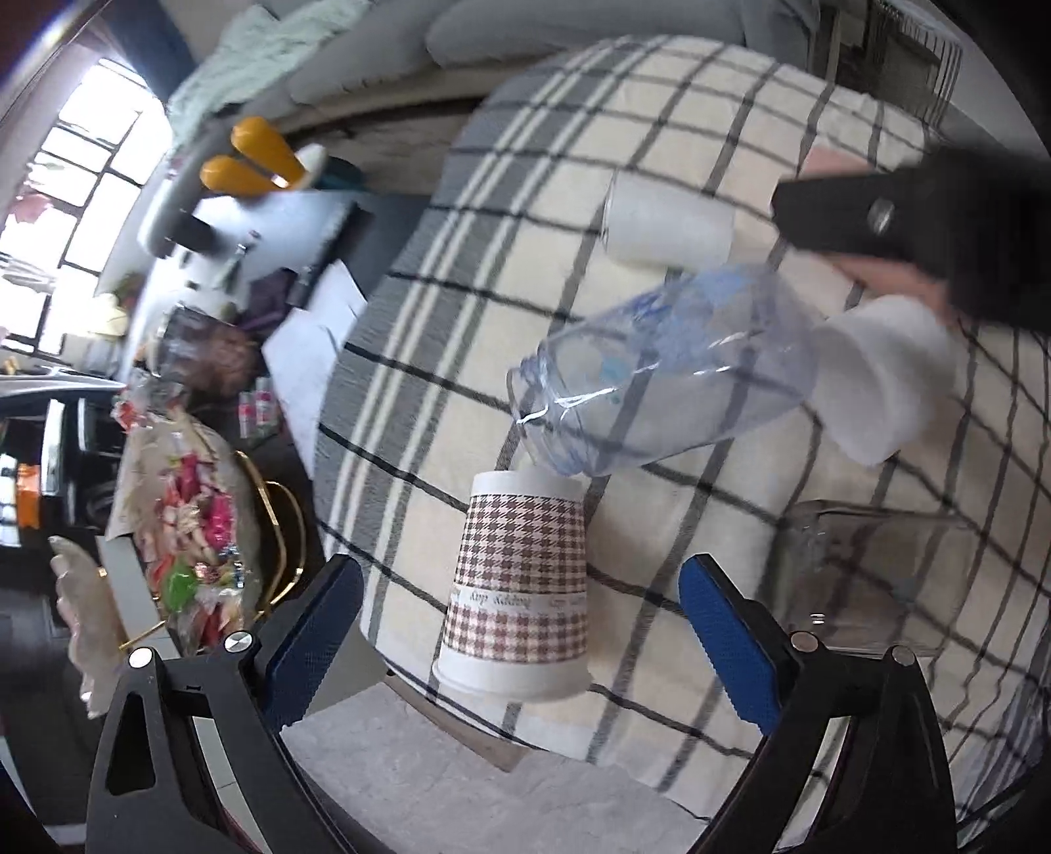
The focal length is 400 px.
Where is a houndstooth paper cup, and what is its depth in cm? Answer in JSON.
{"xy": [518, 584], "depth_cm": 15.0}
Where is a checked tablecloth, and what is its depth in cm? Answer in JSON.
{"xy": [657, 132], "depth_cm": 21.1}
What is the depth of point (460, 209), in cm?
25.6
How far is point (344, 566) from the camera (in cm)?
9.7
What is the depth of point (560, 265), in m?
0.224
